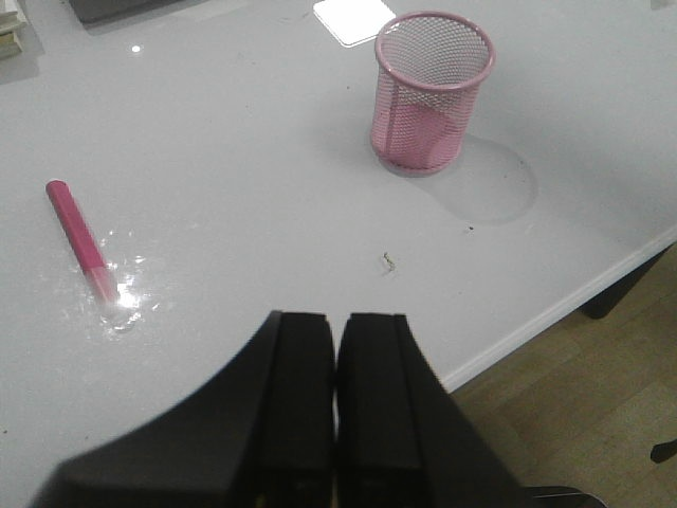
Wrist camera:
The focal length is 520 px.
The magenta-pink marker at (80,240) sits 15 inches from the camera.
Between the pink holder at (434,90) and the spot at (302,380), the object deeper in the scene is the pink holder at (434,90).
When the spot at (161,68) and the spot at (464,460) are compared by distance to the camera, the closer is the spot at (464,460).
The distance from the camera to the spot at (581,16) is 22 inches.
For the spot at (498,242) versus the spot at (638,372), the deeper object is the spot at (638,372).
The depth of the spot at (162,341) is 14 inches.
